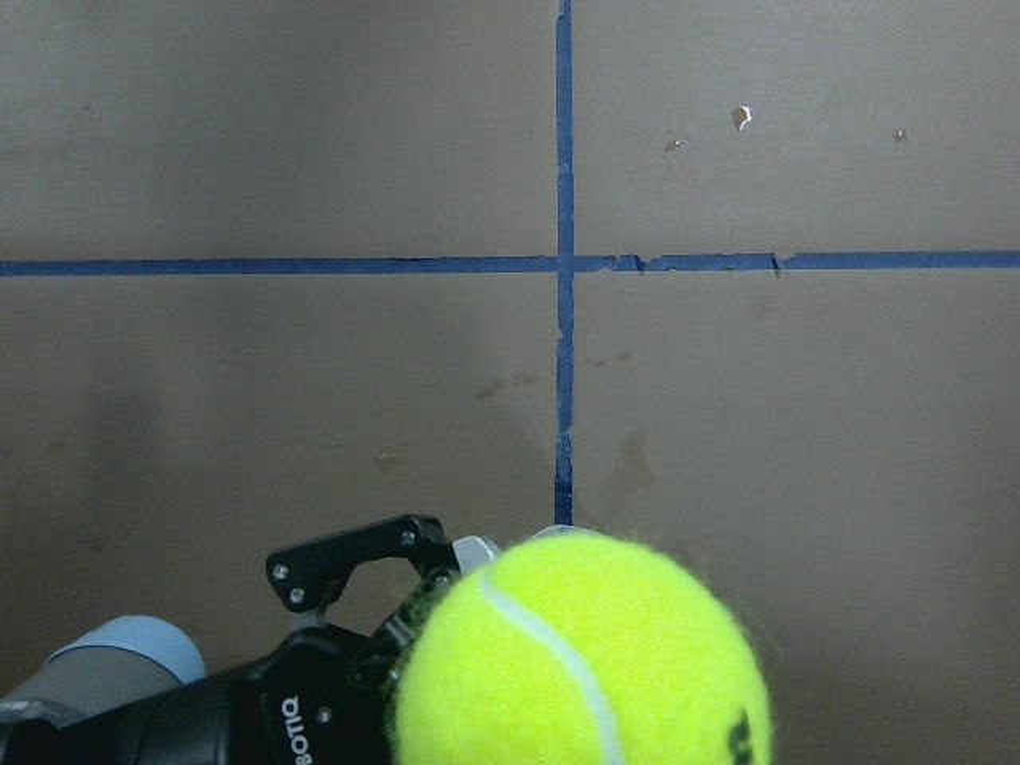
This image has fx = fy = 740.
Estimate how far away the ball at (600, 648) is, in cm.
16.2
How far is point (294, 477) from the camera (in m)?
0.460
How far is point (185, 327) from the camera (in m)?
0.475
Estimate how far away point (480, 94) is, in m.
0.472
